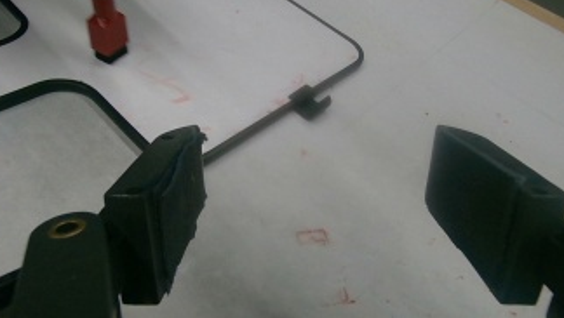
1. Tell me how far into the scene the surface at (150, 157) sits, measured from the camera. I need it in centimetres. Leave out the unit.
8.2
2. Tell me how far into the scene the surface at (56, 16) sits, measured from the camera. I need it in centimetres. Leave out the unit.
21.3
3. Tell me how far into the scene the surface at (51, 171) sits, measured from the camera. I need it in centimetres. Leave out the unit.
15.8
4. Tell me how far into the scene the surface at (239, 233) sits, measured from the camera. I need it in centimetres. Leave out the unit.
15.8
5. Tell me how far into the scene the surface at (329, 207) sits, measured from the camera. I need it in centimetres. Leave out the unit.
17.6
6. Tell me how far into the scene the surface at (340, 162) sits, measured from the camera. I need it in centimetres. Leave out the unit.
19.4
